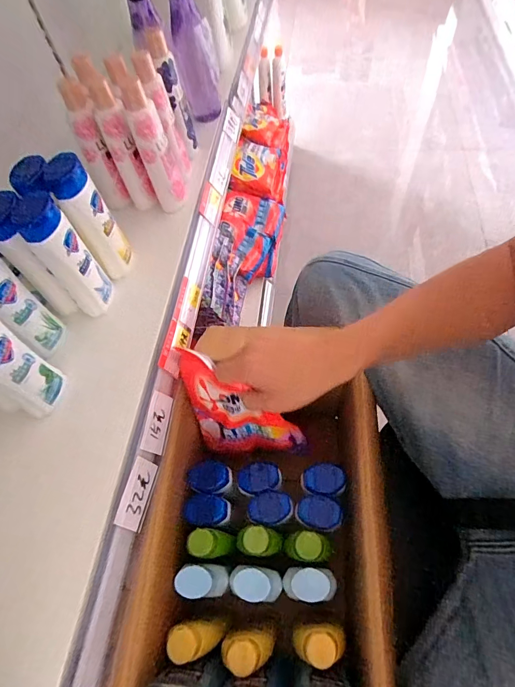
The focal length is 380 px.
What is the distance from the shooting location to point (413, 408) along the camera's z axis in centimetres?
48.3

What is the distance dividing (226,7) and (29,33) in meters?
0.375

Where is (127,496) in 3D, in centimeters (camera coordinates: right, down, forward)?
(-13.5, 15.8, 38.7)

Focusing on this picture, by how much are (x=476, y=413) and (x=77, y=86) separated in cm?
64.0

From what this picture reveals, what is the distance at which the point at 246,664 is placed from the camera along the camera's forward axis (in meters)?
0.364

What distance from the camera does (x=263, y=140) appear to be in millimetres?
1208

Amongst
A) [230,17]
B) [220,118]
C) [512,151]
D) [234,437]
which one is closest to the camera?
[234,437]

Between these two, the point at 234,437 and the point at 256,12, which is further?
the point at 256,12

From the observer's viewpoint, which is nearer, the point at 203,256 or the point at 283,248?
the point at 203,256

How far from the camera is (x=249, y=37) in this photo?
88.4cm

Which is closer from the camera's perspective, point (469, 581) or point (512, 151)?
point (469, 581)

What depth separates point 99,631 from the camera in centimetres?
34.5

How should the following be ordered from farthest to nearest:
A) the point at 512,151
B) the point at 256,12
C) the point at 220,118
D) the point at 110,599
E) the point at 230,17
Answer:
1. the point at 512,151
2. the point at 256,12
3. the point at 230,17
4. the point at 220,118
5. the point at 110,599

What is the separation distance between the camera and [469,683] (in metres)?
0.334

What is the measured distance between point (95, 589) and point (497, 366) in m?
0.502

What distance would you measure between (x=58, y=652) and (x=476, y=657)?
0.391m

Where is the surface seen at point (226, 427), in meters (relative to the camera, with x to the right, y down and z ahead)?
(-0.042, 0.115, 0.510)

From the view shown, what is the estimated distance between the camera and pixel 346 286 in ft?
1.841

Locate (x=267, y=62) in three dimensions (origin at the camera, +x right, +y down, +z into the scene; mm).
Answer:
(36, -1005, 1374)

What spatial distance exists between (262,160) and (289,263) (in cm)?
38.5

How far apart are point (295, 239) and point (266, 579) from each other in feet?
4.052

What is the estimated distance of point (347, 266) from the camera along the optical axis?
57.9cm

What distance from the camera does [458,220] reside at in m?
1.392
